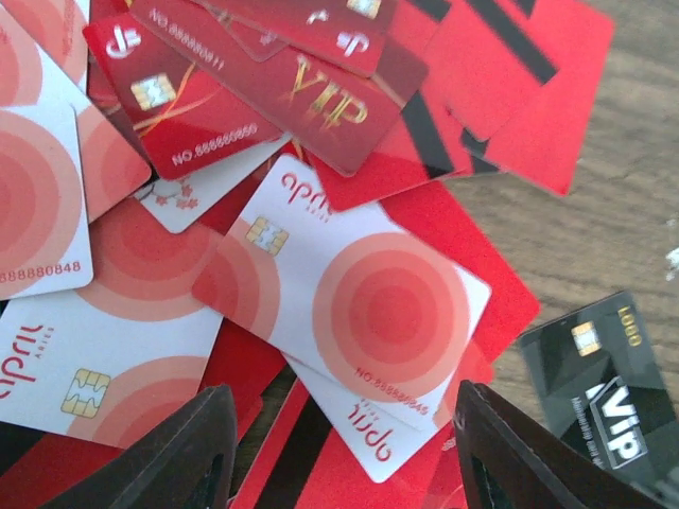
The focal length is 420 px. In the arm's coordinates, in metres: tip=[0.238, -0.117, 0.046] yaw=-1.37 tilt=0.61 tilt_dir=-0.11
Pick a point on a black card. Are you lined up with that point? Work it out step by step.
Black card: at (597, 381)
Where the gripper would land if lowered straight down: (323, 385)
Offset right in the picture: about 0.104 m
Offset up in the picture: about -0.004 m
Picture right, in the arm's axes = (cos(yaw), sin(yaw)) = (cos(-1.37), sin(-1.37)) = (0.199, -0.980)
Picture up, in the arm's axes = (-sin(yaw), cos(yaw)) = (0.980, 0.199)
Move = offset right * picture right + offset up * picture up = 0.104 * (0.199, -0.980) + (-0.004) * (0.980, 0.199) = (0.017, -0.103) m
New position = tip + move = (0.238, -0.117) + (0.017, -0.103) = (0.255, -0.220) m
Length of the move = sqrt(0.017^2 + (-0.103)^2) = 0.104 m
Lined up (within 0.02 m)? 0.104 >= 0.02, so no
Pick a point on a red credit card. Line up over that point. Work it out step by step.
Red credit card: at (189, 122)
Where the gripper would land if lowered straight down: (323, 385)
Offset right in the picture: about -0.042 m
Offset up in the picture: about 0.080 m
Picture right, in the arm's axes = (cos(yaw), sin(yaw)) = (cos(-1.37), sin(-1.37)) = (0.199, -0.980)
Picture up, in the arm's axes = (-sin(yaw), cos(yaw)) = (0.980, 0.199)
Move = offset right * picture right + offset up * picture up = -0.042 * (0.199, -0.980) + 0.080 * (0.980, 0.199) = (0.070, 0.057) m
New position = tip + move = (0.238, -0.117) + (0.070, 0.057) = (0.308, -0.060) m
Length of the move = sqrt(0.070^2 + 0.057^2) = 0.090 m
Lined up to begin with (within 0.02 m)? 0.090 >= 0.02, so no
